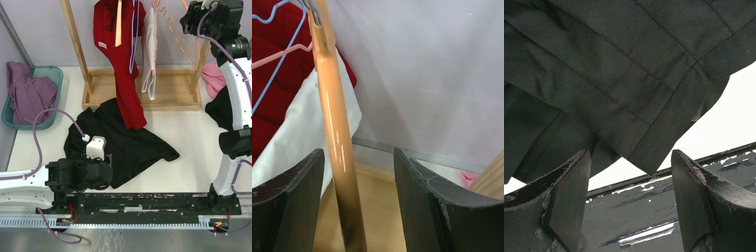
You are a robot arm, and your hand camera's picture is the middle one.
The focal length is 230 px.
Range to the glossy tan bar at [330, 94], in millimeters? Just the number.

105

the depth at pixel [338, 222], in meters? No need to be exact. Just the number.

0.54

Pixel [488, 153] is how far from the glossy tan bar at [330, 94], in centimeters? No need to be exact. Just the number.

54

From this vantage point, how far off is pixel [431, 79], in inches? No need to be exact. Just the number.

16

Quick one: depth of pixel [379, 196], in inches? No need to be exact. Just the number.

22

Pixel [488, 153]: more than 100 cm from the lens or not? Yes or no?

no

